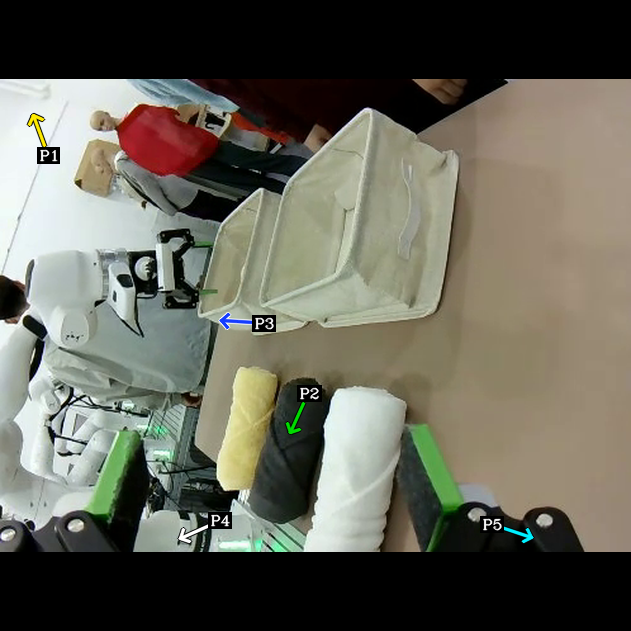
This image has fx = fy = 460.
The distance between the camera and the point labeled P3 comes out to 923 millimetres.
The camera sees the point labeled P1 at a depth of 4053 millimetres.
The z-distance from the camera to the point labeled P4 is 971 millimetres.
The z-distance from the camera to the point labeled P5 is 87 millimetres.
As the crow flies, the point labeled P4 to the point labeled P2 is 582 millimetres.
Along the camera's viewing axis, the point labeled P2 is 619 millimetres out.
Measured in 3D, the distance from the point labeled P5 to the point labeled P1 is 5525 millimetres.
